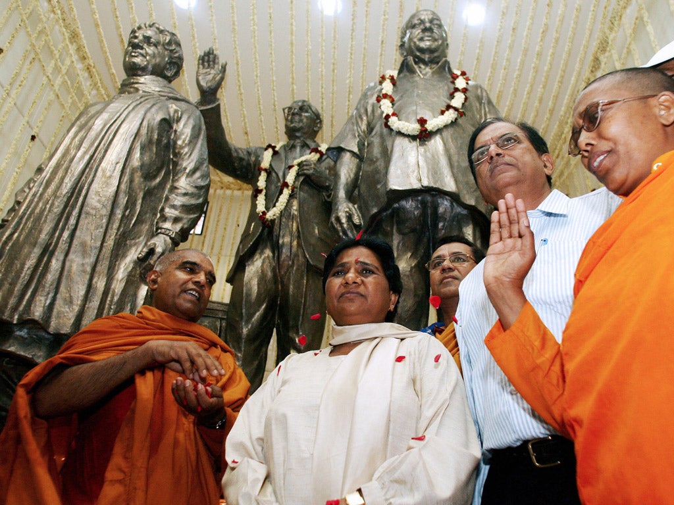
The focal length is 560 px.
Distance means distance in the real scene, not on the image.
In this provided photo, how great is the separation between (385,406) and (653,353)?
677 millimetres

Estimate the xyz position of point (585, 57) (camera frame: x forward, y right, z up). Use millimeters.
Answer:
(4520, 2014, 1582)

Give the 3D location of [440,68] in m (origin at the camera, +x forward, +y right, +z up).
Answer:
(3.35, 0.62, 1.11)

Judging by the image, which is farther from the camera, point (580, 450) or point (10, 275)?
point (10, 275)

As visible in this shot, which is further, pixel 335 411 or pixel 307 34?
pixel 307 34

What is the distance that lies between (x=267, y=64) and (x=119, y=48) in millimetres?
1339

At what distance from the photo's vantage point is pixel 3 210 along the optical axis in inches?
147

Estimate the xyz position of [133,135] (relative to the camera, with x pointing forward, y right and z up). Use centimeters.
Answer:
(298, -109, 63)

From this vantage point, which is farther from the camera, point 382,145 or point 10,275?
point 382,145

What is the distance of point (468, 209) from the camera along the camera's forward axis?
110 inches

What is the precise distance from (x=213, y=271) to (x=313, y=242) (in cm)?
97

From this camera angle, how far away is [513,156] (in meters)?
1.77

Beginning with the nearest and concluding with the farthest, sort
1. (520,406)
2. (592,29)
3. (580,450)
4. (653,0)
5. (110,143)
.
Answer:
(580,450) → (520,406) → (110,143) → (653,0) → (592,29)

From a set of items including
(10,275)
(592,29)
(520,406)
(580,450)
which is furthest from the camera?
(592,29)

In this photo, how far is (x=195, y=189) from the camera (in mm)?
3076

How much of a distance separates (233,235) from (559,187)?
334cm

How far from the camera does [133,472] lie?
1.73m

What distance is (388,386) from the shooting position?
1402 mm

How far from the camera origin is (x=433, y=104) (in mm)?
3119

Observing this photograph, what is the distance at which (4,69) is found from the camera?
4016mm

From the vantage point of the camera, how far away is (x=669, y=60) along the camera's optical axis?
153 centimetres

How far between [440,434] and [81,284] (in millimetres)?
1905

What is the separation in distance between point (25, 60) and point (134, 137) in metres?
2.03
